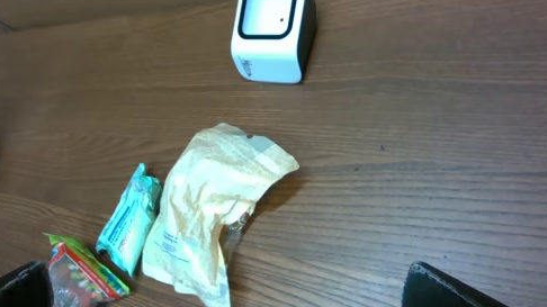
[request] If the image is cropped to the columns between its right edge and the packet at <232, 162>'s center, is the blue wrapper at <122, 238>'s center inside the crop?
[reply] no
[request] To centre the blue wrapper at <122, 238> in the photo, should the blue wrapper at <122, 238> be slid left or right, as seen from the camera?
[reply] right
